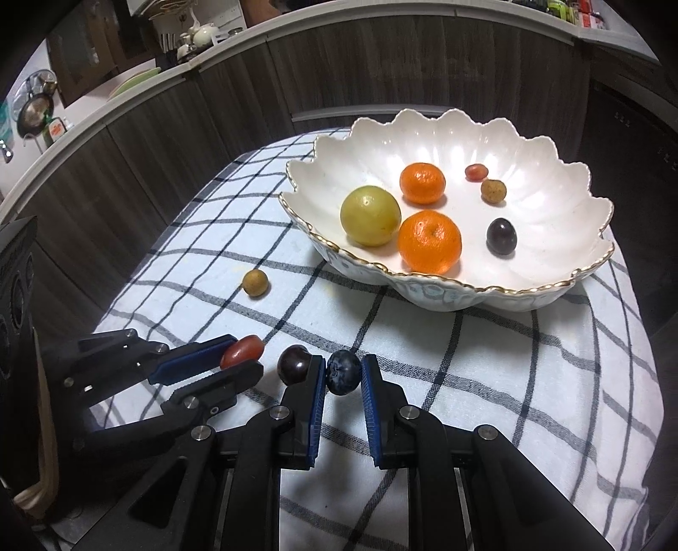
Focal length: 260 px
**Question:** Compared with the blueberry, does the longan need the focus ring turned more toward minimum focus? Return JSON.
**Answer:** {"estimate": "no"}

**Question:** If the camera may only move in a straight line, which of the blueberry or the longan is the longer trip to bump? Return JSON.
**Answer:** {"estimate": "the longan"}

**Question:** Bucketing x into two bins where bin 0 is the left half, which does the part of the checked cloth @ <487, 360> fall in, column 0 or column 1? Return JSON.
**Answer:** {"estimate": "column 1"}

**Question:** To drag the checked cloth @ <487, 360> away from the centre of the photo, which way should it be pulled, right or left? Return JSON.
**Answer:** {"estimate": "right"}

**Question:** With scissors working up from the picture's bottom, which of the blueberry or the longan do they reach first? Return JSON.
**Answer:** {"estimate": "the blueberry"}

